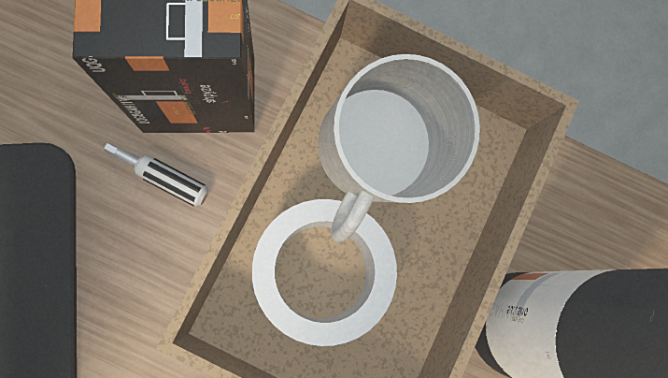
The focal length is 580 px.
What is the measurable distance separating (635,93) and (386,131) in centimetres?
130.3

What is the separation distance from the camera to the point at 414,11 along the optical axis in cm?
149.7

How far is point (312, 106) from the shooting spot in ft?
1.651

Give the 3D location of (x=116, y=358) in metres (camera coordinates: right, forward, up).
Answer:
(-0.175, 0.460, -0.136)

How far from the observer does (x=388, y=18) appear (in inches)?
17.54

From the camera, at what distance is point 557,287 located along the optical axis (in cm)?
36.7

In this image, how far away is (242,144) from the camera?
0.496 metres

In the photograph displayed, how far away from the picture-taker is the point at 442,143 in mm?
429

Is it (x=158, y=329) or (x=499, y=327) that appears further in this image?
(x=158, y=329)

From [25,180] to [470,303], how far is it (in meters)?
0.367

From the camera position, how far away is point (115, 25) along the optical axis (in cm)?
32.7

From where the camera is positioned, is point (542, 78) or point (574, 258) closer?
point (574, 258)

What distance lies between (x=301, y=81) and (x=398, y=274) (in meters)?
0.180

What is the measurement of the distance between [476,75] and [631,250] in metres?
0.210

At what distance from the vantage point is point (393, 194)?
461mm

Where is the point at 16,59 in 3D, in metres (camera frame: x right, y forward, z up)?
(-0.271, 0.489, 0.111)
